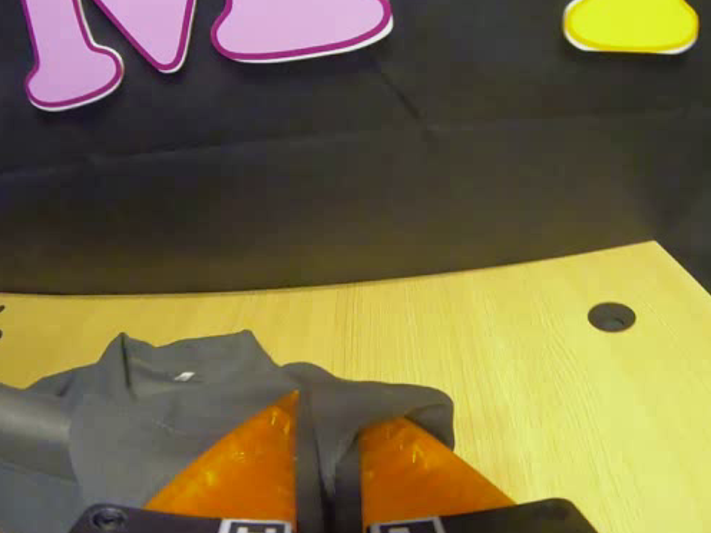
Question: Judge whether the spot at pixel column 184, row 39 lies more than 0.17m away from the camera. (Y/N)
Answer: Y

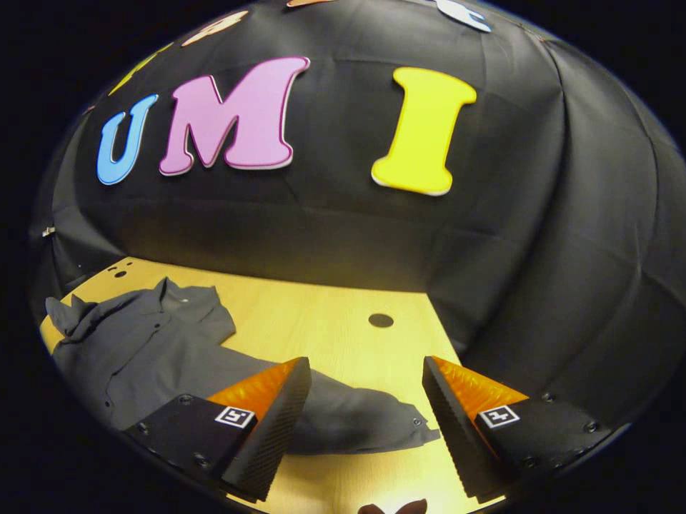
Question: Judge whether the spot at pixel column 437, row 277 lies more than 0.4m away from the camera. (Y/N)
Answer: Y

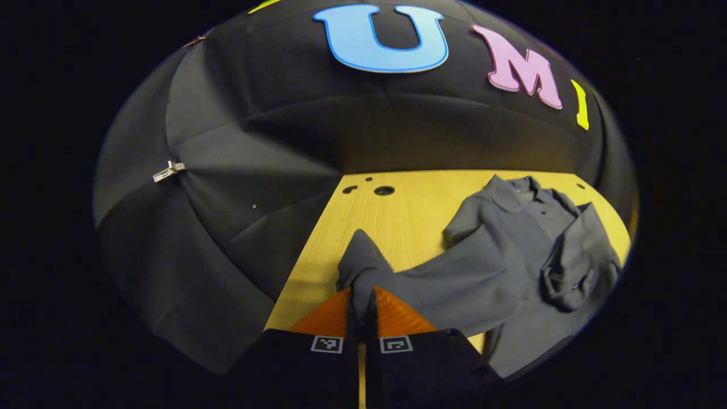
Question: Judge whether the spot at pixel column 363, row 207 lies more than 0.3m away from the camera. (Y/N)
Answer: Y

